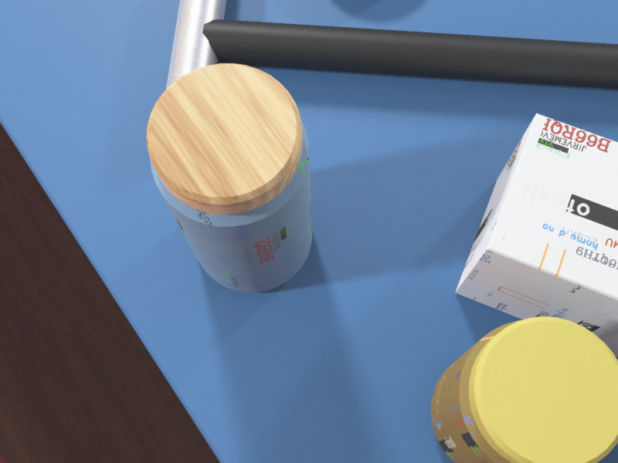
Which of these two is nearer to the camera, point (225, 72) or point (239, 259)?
point (225, 72)

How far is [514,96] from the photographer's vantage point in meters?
0.434

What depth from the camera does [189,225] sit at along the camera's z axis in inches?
11.99

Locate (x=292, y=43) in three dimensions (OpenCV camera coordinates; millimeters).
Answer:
(-9, -105, 420)

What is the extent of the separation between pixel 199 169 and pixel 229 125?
21mm

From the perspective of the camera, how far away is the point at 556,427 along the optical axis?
0.898 ft

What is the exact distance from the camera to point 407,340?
39.1 cm

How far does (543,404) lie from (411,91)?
0.218 m

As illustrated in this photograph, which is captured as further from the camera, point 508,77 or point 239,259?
point 508,77

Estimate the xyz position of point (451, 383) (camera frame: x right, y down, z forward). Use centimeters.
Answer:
(6.1, 6.5, 32.0)

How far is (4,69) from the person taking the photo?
0.445m

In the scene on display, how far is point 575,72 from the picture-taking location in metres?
0.415

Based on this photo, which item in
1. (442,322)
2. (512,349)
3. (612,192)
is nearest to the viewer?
(512,349)

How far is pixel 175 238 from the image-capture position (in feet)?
1.346

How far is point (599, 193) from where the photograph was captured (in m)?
0.329

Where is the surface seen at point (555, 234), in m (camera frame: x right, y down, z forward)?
(0.106, 0.001, 0.323)

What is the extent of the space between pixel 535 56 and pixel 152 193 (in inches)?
8.88

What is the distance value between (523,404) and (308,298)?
14.8 centimetres

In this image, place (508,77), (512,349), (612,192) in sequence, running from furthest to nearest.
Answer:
(508,77) > (612,192) > (512,349)

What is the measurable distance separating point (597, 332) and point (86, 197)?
27.8 cm

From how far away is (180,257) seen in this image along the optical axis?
407 millimetres

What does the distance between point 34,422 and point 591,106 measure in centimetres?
86.5

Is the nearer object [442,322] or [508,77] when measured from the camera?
[442,322]
